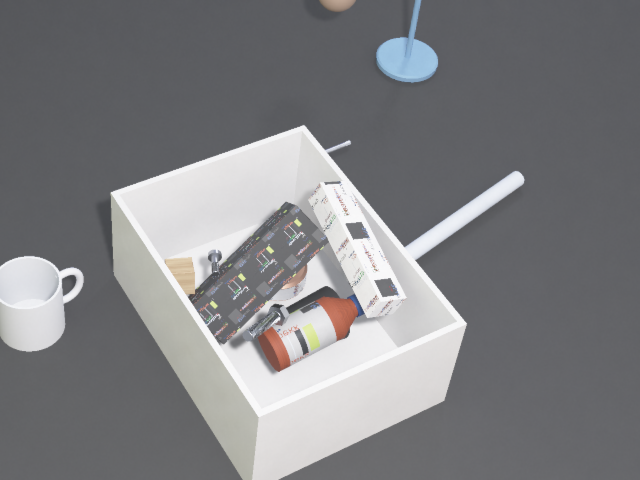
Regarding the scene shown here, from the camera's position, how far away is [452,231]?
6.278ft

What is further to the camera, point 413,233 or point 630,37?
point 630,37

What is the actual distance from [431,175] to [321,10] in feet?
1.41

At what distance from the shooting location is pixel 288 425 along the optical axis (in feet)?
5.03

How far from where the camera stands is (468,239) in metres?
1.93

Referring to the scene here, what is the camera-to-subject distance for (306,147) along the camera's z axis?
181.1 centimetres

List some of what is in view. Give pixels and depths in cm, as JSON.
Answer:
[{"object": "box", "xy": [357, 249], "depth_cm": 165.4}, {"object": "bottle", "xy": [309, 330], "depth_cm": 164.0}]

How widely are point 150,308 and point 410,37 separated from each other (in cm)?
71.6

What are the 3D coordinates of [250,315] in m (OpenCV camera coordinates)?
(-0.092, 0.100, 1.687)

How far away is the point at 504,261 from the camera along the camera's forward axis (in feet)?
6.25

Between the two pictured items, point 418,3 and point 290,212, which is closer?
point 290,212

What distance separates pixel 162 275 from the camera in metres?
1.62

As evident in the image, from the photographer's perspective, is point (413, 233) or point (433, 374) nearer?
point (433, 374)

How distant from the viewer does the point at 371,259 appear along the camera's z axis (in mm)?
1655

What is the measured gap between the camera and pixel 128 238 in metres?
1.69

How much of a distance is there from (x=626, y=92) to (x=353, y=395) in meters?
0.91

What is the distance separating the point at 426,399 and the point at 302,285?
25.2 centimetres

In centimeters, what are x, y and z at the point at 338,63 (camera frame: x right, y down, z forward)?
(3.2, -30.0, 217.0)
